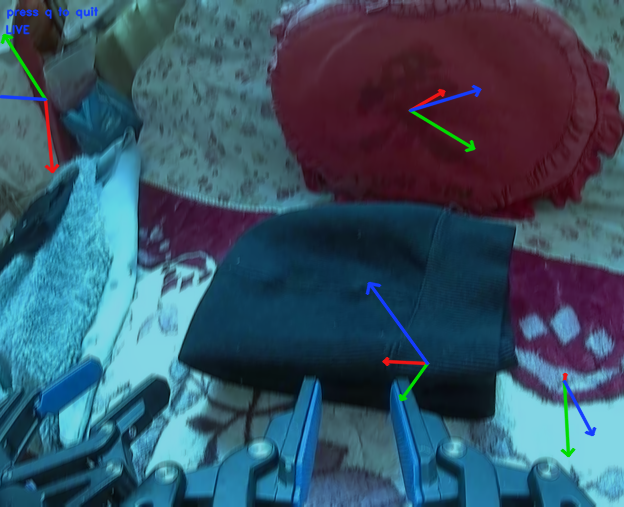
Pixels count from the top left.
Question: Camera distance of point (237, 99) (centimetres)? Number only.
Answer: 52.6

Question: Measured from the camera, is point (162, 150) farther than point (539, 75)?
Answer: Yes

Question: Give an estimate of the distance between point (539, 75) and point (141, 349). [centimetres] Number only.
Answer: 49.7

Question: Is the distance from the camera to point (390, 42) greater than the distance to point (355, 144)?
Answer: No

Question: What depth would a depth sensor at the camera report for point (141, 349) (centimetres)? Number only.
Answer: 29.5

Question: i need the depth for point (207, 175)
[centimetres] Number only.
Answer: 58.2

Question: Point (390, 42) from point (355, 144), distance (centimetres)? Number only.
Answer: 12.5

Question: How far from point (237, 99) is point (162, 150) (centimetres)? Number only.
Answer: 22.8

